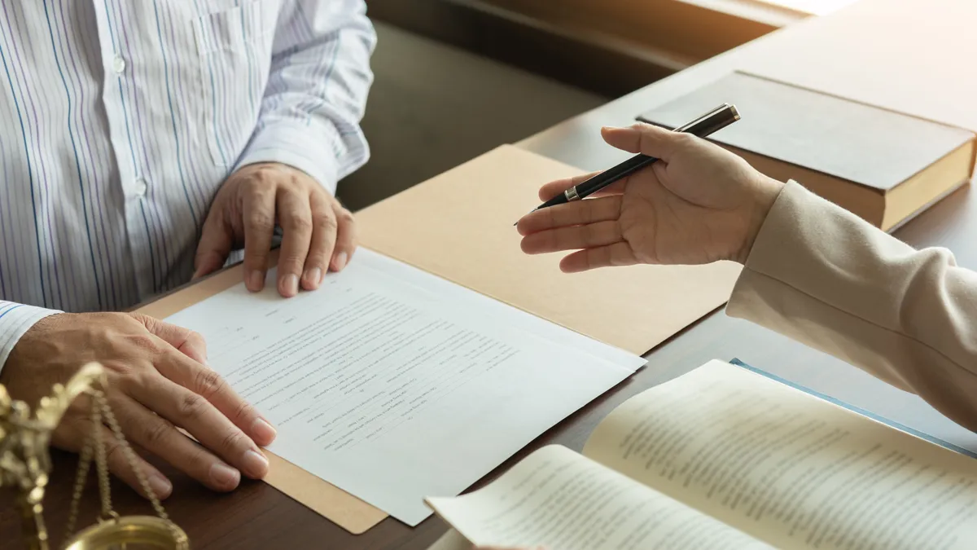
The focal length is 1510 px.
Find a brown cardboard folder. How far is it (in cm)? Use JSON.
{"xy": [501, 273], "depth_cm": 98.0}
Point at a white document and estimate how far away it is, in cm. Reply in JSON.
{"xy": [400, 378], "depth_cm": 86.1}
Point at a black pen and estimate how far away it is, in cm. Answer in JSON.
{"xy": [644, 160], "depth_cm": 90.0}
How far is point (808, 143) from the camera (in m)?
1.086
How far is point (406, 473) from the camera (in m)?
0.787
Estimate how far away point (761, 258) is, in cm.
84.9
